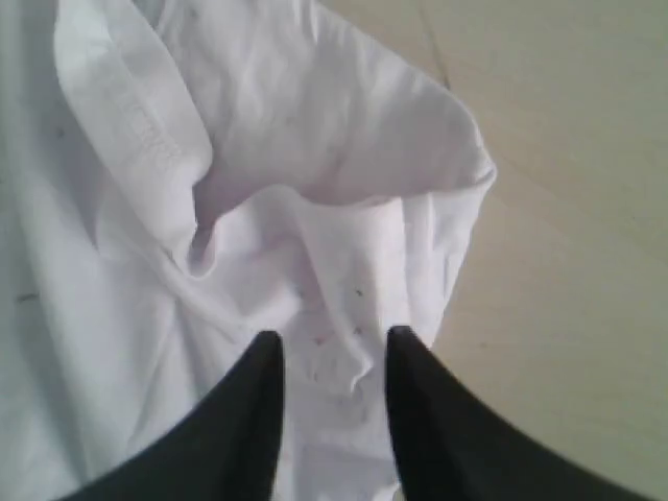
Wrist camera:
* **depth order the spot at pixel (x=179, y=467) vs the spot at pixel (x=36, y=200) - farther:** the spot at pixel (x=36, y=200)
* **the spot at pixel (x=114, y=315) distance from lens:** 0.212m
* **depth to the spot at pixel (x=325, y=128):** 0.186m
